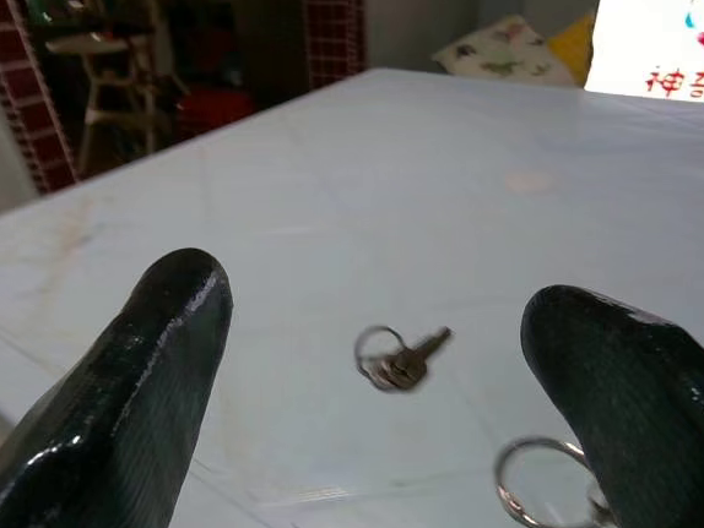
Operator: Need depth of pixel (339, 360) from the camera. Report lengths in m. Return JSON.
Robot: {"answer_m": 0.265}
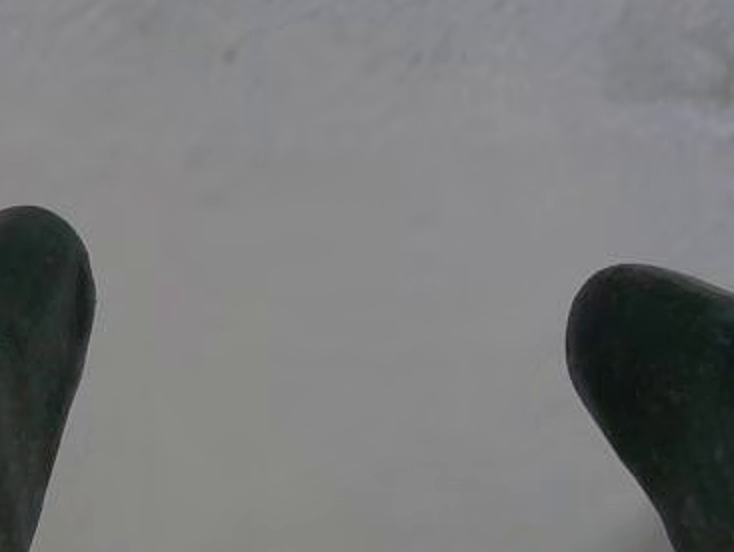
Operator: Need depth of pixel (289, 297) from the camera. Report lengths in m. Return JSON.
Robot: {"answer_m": 0.239}
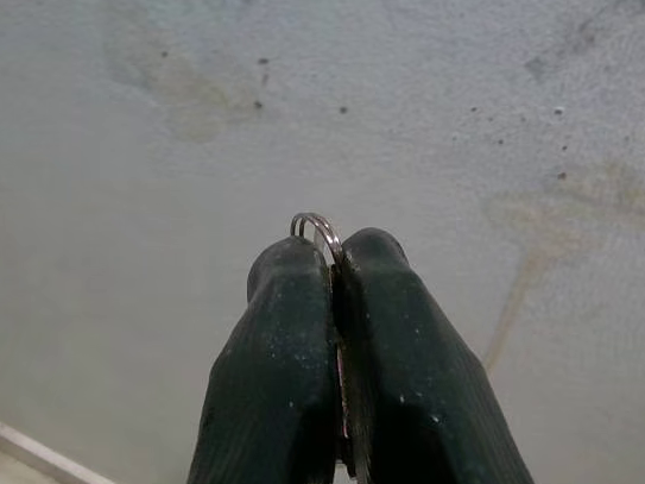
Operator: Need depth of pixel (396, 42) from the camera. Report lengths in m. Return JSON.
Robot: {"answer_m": 0.232}
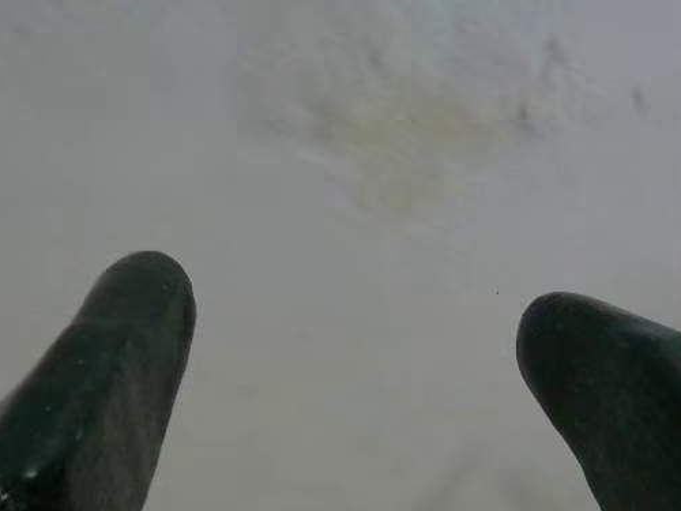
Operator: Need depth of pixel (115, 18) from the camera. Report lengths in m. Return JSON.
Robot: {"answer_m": 0.149}
